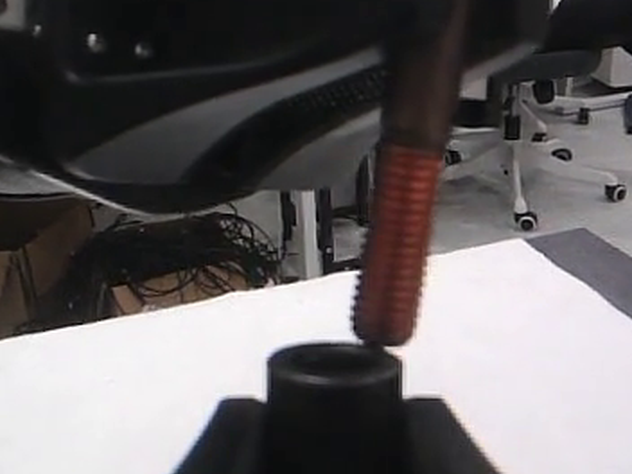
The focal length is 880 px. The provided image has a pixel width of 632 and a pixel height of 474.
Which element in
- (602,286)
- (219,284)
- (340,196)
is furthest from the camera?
(340,196)

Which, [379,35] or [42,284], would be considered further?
[42,284]

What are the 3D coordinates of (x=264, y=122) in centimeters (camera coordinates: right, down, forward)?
(-0.9, -2.0, 15.7)

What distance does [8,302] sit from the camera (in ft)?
6.320

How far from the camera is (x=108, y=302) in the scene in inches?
72.85

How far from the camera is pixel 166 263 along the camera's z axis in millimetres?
1941

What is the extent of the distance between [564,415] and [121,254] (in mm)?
1521

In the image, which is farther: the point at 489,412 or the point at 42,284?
the point at 42,284

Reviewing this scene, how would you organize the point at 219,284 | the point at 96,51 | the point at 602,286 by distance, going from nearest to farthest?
the point at 96,51
the point at 602,286
the point at 219,284

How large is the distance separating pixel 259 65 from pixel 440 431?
55 millimetres

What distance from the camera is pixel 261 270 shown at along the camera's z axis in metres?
2.010

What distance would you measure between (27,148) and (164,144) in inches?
1.26

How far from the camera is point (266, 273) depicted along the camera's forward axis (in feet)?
6.672

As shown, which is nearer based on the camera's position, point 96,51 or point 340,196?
point 96,51

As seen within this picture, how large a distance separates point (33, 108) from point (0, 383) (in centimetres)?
55.6

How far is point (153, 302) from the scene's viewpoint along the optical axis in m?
1.826

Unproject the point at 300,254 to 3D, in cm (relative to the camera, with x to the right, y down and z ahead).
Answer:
(-3.6, 4.0, 206.6)

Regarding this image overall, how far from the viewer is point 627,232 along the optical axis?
2358mm

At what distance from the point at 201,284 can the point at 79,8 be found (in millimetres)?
1749

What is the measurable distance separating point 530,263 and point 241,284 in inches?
46.75

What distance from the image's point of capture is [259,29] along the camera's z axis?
12.6 centimetres

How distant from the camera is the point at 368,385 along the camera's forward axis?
0.107 m

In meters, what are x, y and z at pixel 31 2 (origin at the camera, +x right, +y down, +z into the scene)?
(-0.048, -0.040, 0.150)
